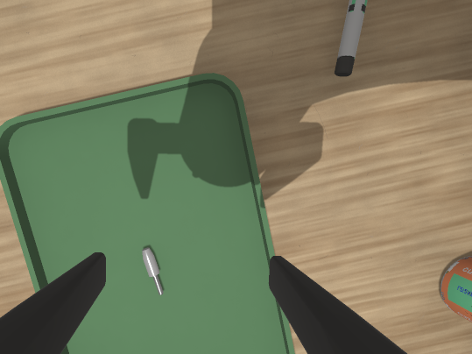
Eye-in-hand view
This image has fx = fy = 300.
How far in front of the tool tip does the marker at (x=352, y=28) sit along the approach axis, ignoring sideways offset? Measure in centimetres. Format: JSON
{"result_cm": 9.8}
lateral offset of the spot at (x=105, y=210) from the gripper fingers? Measure in centimetres. Format: JSON Use signs: + is right.
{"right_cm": -6.7}
The plug at (x=151, y=267): still ahead of the fingertips after they advance 4.5 cm in the direction they face? Format: JSON
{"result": true}
What's the along-axis gap between the gripper tips and the tray at (x=172, y=205)? Measure in centimetres. Format: JSON
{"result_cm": 10.5}
To have my jaws aim straight at the tray at (x=172, y=205), which way in my camera view: up or down? Format: JSON
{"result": "up"}
find the forward offset of the spot at (x=298, y=197) from the fingertips along the approach axis
Measure in centimetres. Format: JSON
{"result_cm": 10.9}
